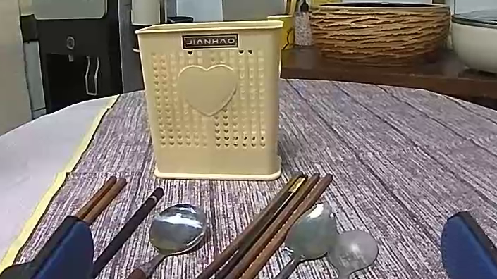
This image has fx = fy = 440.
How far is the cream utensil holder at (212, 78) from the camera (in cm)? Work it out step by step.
Actual size ~ 13.1 cm
Edge pixels: (146, 100), (278, 100)
Apparent size = 278 - 146 = 132 px
Depth = focal length * actual size / apparent size = 440 * 13.1 / 132 = 43.7 cm
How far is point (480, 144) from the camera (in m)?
0.49
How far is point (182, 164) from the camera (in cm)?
43.8
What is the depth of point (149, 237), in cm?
31.8
